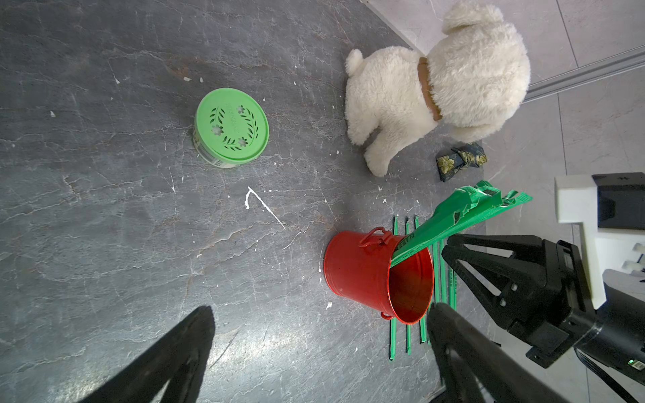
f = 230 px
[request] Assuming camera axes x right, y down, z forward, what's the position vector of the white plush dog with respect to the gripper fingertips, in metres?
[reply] (0.173, -0.168, 0.174)
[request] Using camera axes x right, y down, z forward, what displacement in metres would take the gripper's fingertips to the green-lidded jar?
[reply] (-0.085, -0.111, 0.119)
